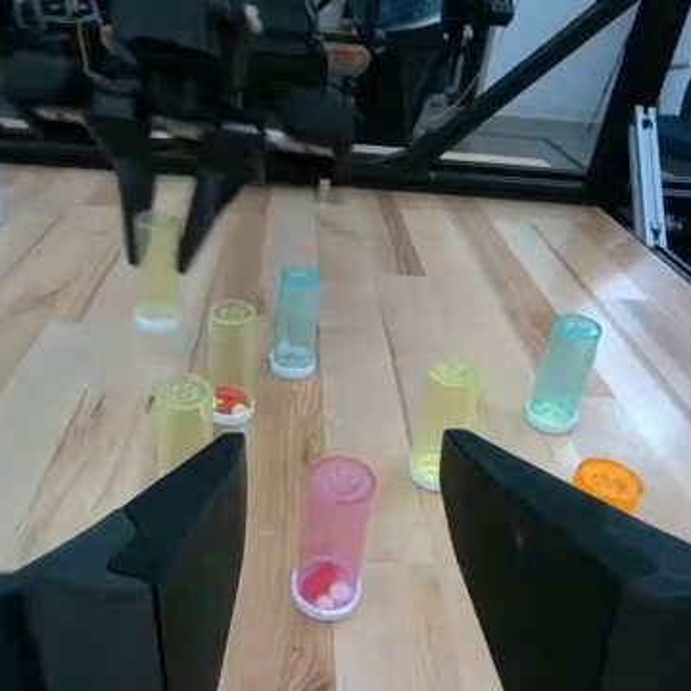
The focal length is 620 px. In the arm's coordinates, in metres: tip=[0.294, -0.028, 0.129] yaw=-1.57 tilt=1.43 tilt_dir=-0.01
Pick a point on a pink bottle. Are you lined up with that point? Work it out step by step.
Pink bottle: at (325, 582)
Spot straight below the gripper: below the image
Error right in the image ≈ 0.011 m
Error up in the image ≈ 0.076 m
Image right, in the arm's axes = (cos(yaw), sin(yaw)) = (cos(-1.57), sin(-1.57)) = (0.001, -1.000)
Image up, in the arm's axes = (-sin(yaw), cos(yaw)) = (1.000, 0.001)
Move = error right × image right + error up × image up = 0.011 × (0.001, -1.000) + 0.076 × (1.000, 0.001) = (0.076, -0.011) m
Target = tip + move = (0.294, -0.028) + (0.076, -0.011) = (0.370, -0.039) m
Length of the move = √(0.076² + (-0.011)²) = 0.077 m
Lined up (within 0.02 m)? 0.077 ≥ 0.02, so no
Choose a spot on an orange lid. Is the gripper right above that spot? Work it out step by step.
Orange lid: at (603, 478)
Spot straight below the gripper: below the image
Error right in the image ≈ 0.104 m
Error up in the image ≈ 0.085 m
Image right, in the arm's axes = (cos(yaw), sin(yaw)) = (cos(-1.57), sin(-1.57)) = (0.001, -1.000)
Image up, in the arm's axes = (-sin(yaw), cos(yaw)) = (1.000, 0.001)
Move = error right × image right + error up × image up = 0.104 × (0.001, -1.000) + 0.085 × (1.000, 0.001) = (0.085, -0.104) m
Target = tip + move = (0.294, -0.028) + (0.085, -0.104) = (0.379, -0.132) m
Length of the move = √(0.085² + (-0.104)²) = 0.134 m
Lined up (within 0.02 m)? 0.134 ≥ 0.02, so no
